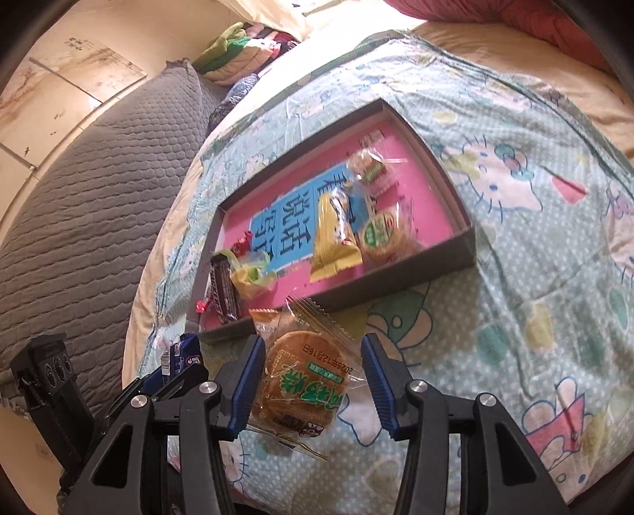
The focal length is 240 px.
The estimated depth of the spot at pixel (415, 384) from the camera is 8 centimeters.
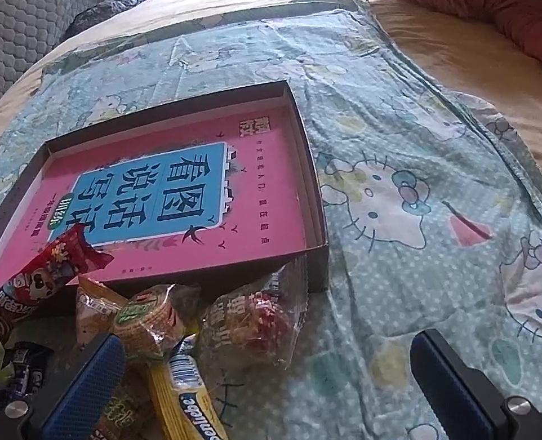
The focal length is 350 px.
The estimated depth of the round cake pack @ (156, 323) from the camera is 15 centimeters.
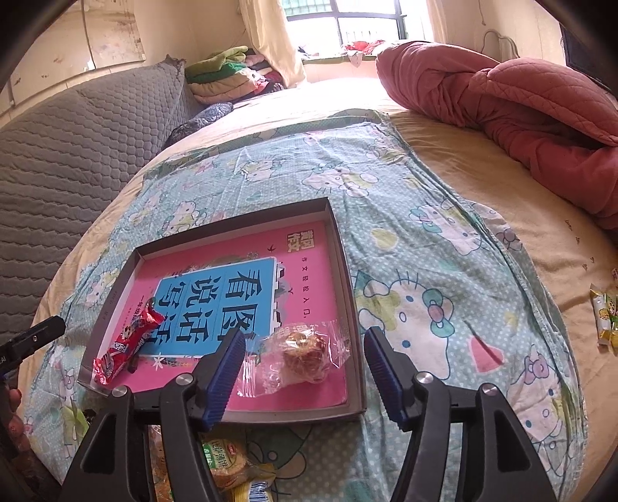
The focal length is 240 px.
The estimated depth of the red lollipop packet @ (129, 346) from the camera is 19 centimeters.
